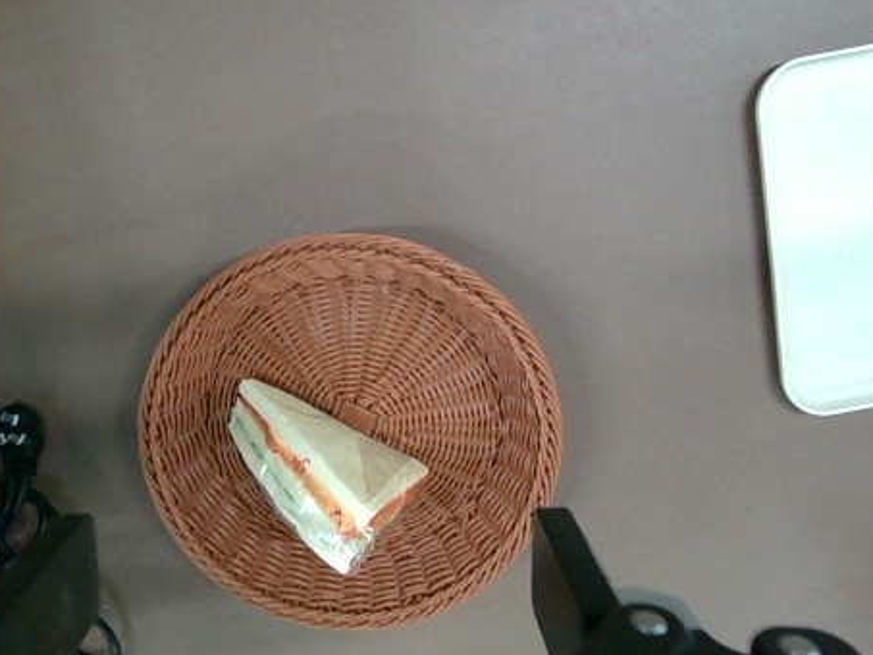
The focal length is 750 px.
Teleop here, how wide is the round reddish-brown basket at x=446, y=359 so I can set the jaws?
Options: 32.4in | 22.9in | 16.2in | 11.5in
11.5in
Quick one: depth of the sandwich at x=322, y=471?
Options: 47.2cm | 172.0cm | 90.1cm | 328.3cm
47.2cm
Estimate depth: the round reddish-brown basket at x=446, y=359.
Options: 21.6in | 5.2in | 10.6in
21.6in
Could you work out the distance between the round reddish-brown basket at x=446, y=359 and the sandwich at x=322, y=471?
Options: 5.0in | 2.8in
5.0in
